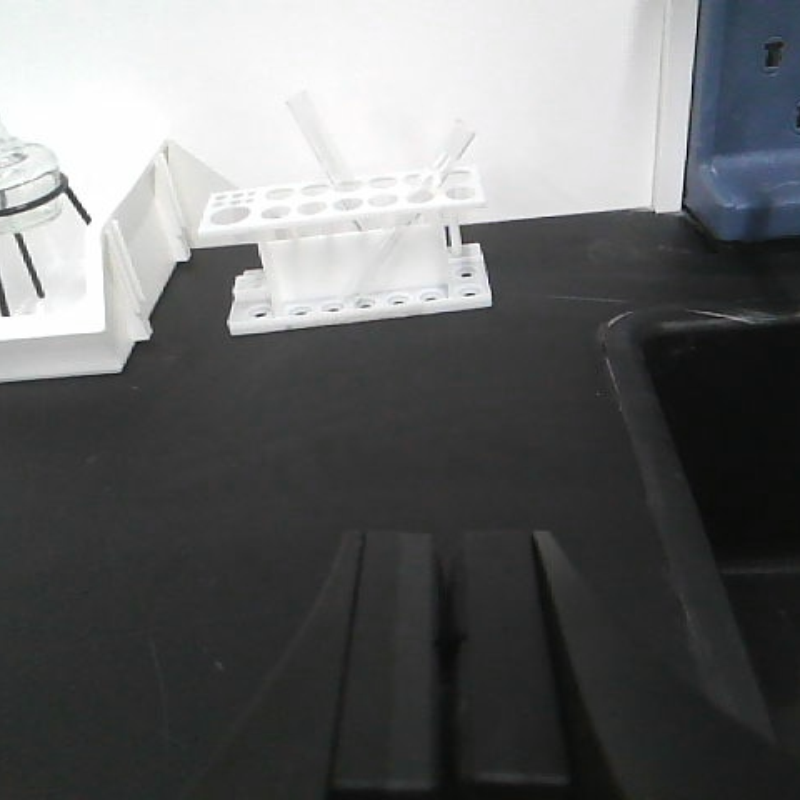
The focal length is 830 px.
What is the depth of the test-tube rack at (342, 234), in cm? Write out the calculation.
Real size ≈ 11.0 cm
Edge pixels: (337, 183), (352, 321)
Size in the image = √((352 - 337)² + (321 - 183)²) = 139 px
Depth = focal length × real size / size in the image = 830 × 11.0 / 139 = 65.7 cm
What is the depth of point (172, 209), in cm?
76.1
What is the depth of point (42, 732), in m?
0.40
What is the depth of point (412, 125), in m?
0.75
